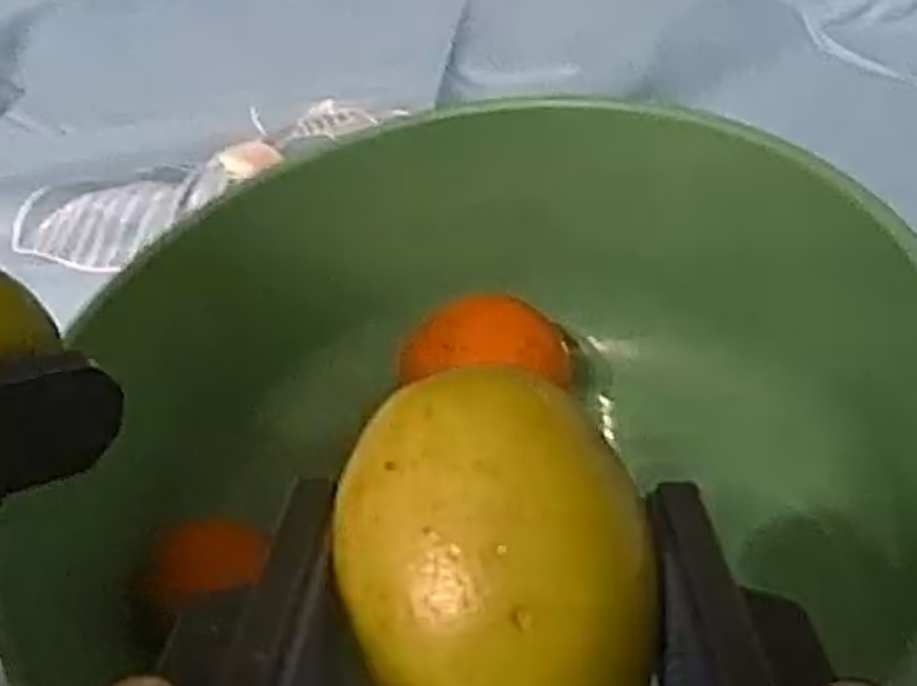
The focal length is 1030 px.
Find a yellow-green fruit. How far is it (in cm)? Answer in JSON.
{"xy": [495, 601], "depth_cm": 9.1}
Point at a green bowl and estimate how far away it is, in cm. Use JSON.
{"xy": [837, 234], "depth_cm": 22.6}
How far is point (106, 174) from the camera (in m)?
0.398
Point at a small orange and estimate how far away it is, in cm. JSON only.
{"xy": [486, 337], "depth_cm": 26.1}
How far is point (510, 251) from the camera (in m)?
0.287
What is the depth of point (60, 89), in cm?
48.1
